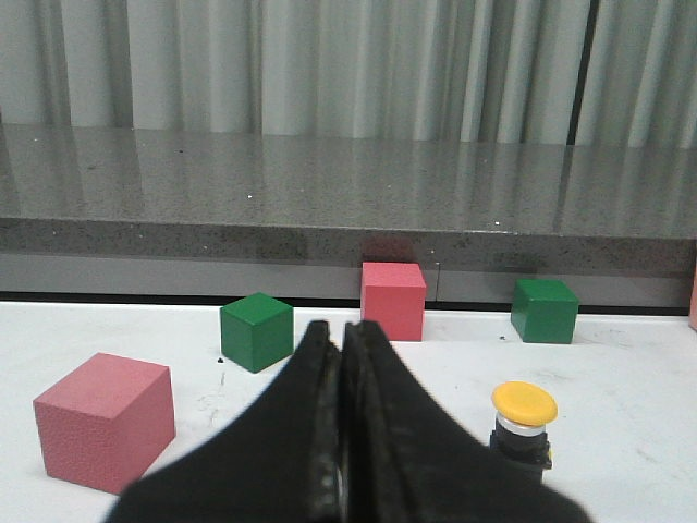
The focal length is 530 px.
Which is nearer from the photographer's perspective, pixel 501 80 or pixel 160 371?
pixel 160 371

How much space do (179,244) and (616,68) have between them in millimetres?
1023

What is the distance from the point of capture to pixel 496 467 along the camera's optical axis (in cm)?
6.6

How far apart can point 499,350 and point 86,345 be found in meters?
0.39

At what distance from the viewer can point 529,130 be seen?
1.21 meters

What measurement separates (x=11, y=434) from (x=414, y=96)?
3.197ft

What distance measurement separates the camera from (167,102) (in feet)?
3.76

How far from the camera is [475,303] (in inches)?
23.63

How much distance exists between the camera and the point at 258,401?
8.3 centimetres

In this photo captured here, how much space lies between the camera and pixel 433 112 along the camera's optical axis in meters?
1.17

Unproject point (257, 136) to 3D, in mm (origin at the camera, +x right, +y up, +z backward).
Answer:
(-194, 212, -1130)

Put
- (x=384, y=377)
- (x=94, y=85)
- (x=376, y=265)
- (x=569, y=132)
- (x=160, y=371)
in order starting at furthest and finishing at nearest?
(x=569, y=132), (x=94, y=85), (x=376, y=265), (x=160, y=371), (x=384, y=377)

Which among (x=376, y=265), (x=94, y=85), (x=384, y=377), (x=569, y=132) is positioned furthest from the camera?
(x=569, y=132)

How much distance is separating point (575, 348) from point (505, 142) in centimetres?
74.6

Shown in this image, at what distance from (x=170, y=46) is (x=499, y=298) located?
0.88 meters

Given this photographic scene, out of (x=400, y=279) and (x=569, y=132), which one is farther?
(x=569, y=132)

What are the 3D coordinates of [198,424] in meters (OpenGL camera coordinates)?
(-0.112, -0.139, -0.400)

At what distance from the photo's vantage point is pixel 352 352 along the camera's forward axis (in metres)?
0.11

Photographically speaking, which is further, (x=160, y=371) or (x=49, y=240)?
(x=49, y=240)

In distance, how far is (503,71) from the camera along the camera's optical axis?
1.16 metres

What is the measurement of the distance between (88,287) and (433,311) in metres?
0.38

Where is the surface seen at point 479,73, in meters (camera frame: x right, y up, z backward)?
(0.277, 0.347, -1.138)

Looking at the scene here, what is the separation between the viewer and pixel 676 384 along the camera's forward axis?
0.48 metres
